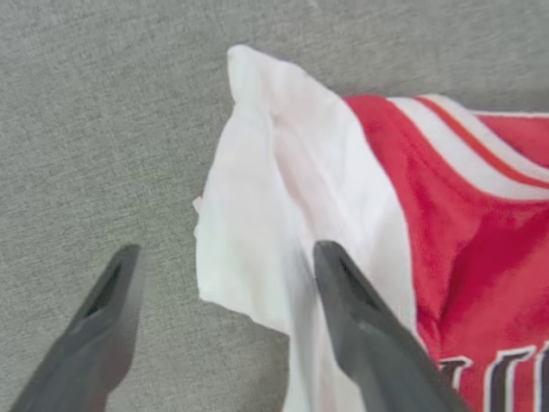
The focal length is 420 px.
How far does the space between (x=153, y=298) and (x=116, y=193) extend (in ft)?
0.155

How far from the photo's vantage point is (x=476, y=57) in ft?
0.533

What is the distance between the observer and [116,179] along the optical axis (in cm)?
16.6

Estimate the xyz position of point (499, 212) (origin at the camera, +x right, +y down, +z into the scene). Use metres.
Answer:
(0.080, 0.002, 0.158)

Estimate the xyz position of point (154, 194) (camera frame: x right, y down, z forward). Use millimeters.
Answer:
(-49, -5, 168)

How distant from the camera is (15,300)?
0.175m

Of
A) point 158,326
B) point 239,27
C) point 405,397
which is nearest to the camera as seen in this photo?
point 405,397

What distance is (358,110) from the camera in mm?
147

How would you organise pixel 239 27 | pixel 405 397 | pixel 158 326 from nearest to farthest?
1. pixel 405 397
2. pixel 239 27
3. pixel 158 326

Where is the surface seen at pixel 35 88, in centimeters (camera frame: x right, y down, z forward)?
(-9.5, -4.7, 15.9)

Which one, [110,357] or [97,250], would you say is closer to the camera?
[110,357]

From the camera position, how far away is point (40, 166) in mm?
164

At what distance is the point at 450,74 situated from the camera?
163 millimetres

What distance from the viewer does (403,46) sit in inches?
6.31

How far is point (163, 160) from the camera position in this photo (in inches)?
6.51

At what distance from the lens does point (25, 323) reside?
177mm

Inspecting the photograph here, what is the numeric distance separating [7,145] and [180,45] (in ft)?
0.270

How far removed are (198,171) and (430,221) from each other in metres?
0.087

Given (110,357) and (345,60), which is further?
(345,60)

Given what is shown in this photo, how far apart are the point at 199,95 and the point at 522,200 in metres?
0.122

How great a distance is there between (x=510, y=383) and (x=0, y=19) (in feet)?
0.778
